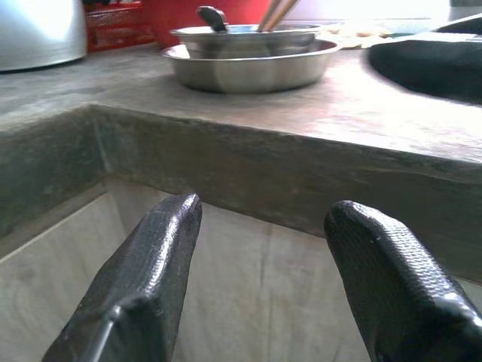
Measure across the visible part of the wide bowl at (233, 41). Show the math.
True size ≈ 12.9 cm
Edge pixels: (183, 43), (314, 38)
Apparent size = √((314 − 183)² + (43 − 38)²) = 131 px
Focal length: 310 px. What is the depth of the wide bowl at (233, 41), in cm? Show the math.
Depth = focal length × true size / apparent size = 310 × 12.9 / 131 = 30.5 cm
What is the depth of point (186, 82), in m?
0.305
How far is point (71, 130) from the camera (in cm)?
26.8
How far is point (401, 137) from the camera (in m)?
0.188
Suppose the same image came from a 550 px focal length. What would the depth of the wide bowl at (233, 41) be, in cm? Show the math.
Depth = focal length × true size / apparent size = 550 × 12.9 / 131 = 54.2 cm
